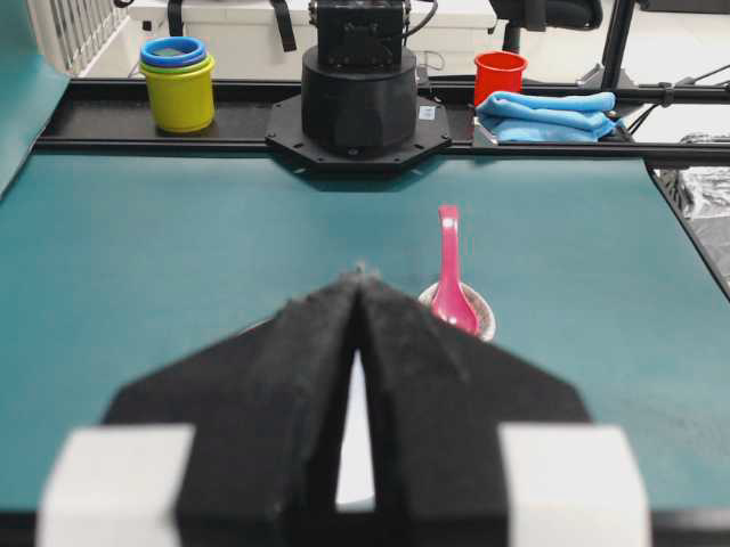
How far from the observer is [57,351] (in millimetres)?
537

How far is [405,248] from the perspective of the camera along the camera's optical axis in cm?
66.6

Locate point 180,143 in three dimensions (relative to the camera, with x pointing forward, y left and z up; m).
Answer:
(0.802, 0.189, 0.139)

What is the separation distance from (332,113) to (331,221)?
13.4cm

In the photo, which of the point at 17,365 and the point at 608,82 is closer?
the point at 17,365

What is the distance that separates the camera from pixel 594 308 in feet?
1.98

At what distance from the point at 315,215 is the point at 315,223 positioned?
0.050 feet

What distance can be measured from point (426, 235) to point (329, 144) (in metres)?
0.17

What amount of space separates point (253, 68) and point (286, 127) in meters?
0.84

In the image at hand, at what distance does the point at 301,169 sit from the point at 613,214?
32.6 centimetres

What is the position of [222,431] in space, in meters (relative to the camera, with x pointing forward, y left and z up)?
(0.065, 0.012, -0.015)

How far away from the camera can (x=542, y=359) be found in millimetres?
550

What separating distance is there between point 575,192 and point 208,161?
0.40 metres

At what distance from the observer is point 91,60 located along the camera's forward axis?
1391 millimetres

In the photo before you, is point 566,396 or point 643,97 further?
point 643,97

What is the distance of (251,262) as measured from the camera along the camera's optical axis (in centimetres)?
63.9

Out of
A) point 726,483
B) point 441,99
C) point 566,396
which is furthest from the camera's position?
point 441,99

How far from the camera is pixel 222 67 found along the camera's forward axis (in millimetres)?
1592

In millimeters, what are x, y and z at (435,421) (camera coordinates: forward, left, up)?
(67, -8, -14)

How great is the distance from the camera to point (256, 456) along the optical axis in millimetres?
62

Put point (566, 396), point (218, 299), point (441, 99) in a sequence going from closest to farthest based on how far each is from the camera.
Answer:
point (566, 396) < point (218, 299) < point (441, 99)

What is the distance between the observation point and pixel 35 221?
68.2 centimetres

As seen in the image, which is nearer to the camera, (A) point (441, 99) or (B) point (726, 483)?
(B) point (726, 483)
